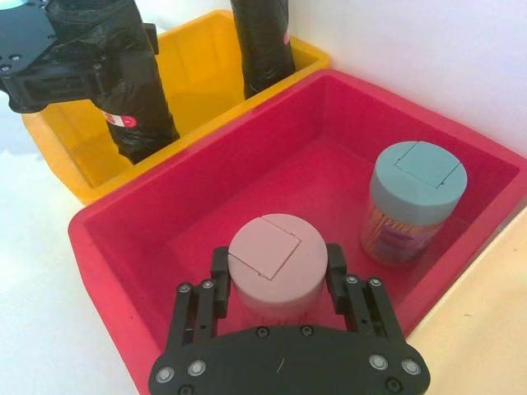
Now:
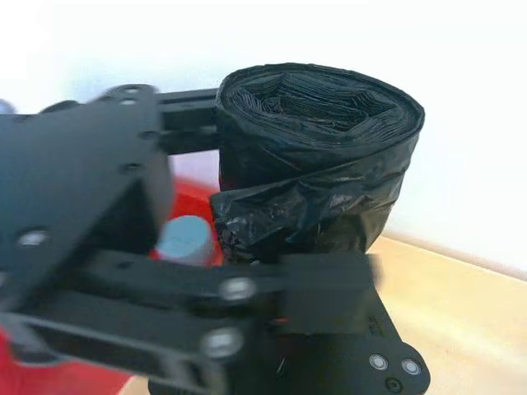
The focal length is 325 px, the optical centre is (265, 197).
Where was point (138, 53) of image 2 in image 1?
out of view
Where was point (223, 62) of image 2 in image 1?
out of view
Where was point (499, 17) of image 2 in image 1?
out of view
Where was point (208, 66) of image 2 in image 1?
out of view
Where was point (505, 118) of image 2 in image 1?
out of view
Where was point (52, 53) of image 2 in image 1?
out of view
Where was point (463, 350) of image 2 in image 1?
out of view
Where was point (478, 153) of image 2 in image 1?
out of view
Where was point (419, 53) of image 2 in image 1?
out of view
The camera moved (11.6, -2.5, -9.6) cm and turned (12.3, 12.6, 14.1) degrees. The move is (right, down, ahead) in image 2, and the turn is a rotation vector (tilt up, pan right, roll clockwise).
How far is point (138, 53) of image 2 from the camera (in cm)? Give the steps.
Match in image 1: out of view, so can't triangulate
Depth by eye ≈ 31.1 cm
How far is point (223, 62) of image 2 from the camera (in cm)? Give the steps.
Match in image 1: out of view, so can't triangulate
Depth by eye ≈ 25.8 cm
